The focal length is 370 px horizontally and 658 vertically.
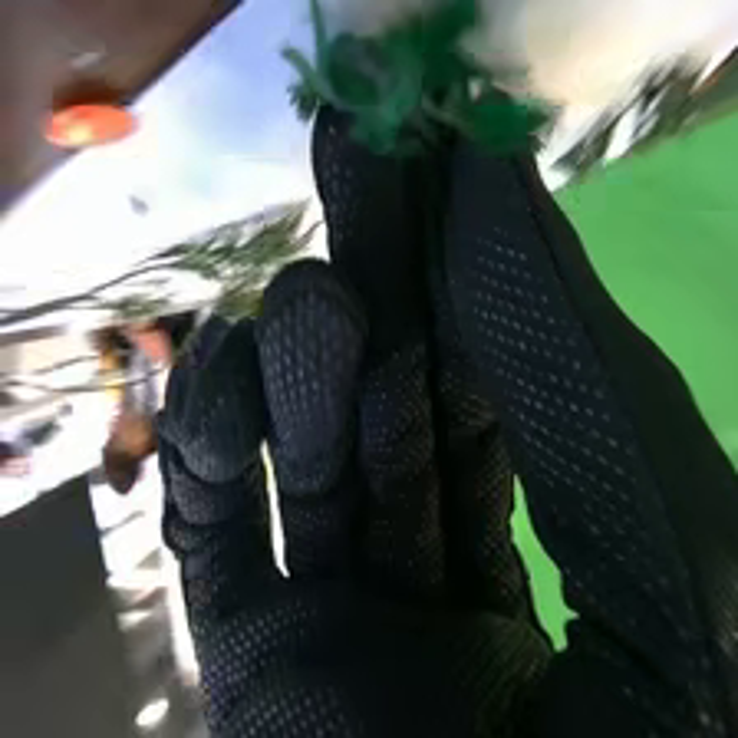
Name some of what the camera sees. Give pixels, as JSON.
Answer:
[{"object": "green sprig", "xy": [403, 84]}]

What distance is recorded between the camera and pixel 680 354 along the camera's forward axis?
108.1 centimetres

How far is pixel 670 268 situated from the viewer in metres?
1.068

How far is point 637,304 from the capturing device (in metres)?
1.114

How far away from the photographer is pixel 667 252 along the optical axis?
106.8 centimetres
